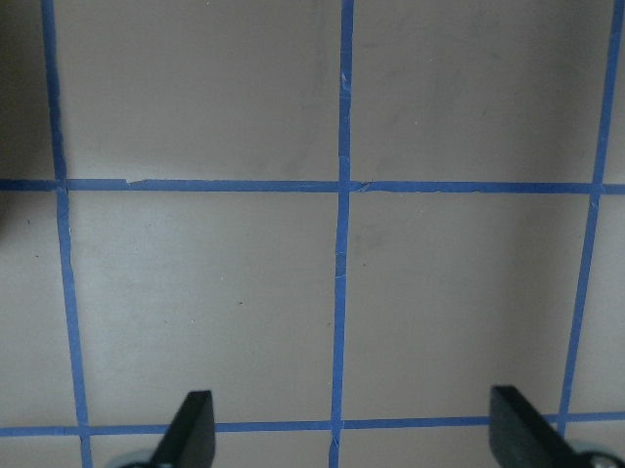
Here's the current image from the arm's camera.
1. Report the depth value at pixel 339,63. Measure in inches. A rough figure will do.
16 inches
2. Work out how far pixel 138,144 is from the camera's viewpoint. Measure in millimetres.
398 millimetres
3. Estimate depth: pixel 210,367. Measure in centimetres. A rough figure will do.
44 centimetres
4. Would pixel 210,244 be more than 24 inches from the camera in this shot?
no
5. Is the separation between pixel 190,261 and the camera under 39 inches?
yes
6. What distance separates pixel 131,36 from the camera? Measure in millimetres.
381 millimetres
